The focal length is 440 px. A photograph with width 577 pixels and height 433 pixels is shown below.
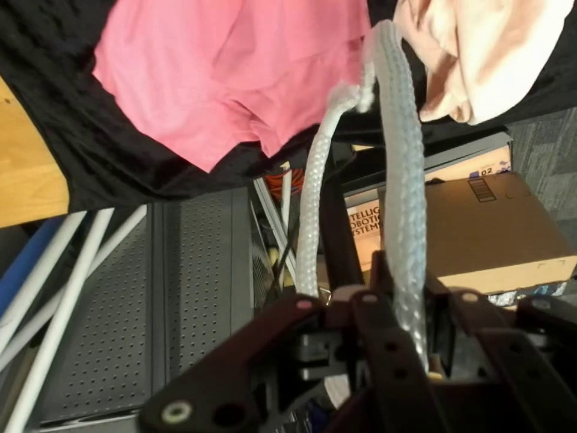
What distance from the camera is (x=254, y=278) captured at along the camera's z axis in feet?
4.419

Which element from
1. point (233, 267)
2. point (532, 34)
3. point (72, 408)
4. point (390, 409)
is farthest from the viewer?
point (233, 267)

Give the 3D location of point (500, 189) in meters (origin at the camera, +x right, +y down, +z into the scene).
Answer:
(0.492, -0.064, 0.996)

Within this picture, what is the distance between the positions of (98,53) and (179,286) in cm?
92.3

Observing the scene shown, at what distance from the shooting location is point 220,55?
1.320ft

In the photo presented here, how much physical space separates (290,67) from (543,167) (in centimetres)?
140.0

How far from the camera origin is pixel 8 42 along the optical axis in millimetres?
411

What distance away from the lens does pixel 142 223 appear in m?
1.417

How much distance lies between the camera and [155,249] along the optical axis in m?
1.278

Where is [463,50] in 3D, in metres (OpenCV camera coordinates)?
(0.154, -0.146, 0.381)

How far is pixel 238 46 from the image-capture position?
1.242 ft

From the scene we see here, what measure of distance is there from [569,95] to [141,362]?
1.025 m

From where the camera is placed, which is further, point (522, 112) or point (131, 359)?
point (131, 359)

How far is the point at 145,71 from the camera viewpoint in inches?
16.77

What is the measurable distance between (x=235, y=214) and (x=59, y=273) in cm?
53.1

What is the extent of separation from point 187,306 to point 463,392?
46.45 inches

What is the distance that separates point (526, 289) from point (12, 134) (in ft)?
3.077

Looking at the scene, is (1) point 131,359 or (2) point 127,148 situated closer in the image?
(2) point 127,148

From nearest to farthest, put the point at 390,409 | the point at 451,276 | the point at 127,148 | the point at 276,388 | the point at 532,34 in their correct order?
1. the point at 390,409
2. the point at 276,388
3. the point at 532,34
4. the point at 127,148
5. the point at 451,276

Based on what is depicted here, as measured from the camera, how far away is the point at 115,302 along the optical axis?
122.4 centimetres

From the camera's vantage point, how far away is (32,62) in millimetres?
425

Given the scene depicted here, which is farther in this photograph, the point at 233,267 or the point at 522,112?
the point at 233,267

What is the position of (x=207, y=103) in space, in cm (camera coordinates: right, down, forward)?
(-8.3, -11.5, 45.7)
